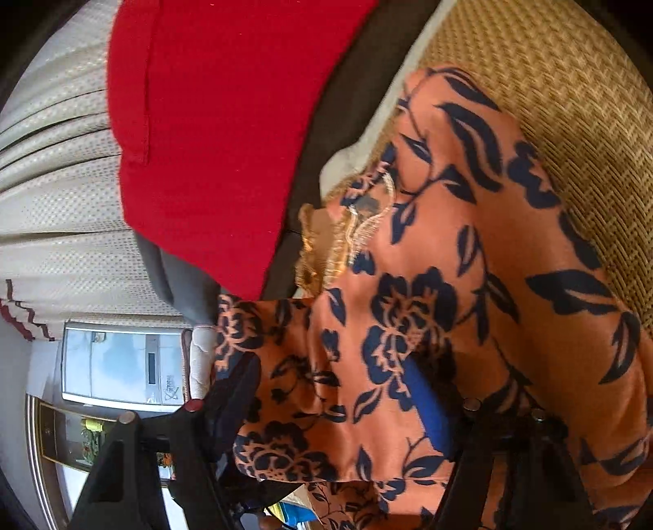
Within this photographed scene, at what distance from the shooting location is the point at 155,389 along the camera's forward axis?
1002 mm

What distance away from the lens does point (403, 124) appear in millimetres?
114

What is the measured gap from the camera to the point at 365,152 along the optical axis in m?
0.256

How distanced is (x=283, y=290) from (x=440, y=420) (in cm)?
47.1

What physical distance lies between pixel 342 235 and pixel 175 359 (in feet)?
4.362

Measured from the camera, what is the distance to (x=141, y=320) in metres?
1.083

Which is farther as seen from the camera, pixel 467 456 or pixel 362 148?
pixel 362 148

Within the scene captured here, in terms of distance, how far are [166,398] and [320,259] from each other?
1.324 meters

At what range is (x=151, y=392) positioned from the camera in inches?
38.70

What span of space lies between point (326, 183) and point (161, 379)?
4.411 ft

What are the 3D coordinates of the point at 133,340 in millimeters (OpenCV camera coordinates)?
(-1098, 339, 1048)

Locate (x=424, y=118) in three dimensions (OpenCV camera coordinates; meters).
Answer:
(0.048, -0.082, 0.098)

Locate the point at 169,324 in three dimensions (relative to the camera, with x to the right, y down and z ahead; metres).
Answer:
(-0.888, 0.246, 1.162)

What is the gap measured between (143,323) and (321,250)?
1352 millimetres

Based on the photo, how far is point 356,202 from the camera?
0.210 m

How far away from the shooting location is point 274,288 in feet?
1.713

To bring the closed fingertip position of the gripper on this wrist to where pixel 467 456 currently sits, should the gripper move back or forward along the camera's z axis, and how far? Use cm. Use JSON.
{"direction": "back", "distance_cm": 7.9}

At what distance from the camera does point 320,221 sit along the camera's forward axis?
0.838ft

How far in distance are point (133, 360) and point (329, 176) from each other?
141.5 cm

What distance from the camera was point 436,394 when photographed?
0.271ft

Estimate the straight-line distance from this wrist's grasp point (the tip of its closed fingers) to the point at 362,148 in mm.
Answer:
237
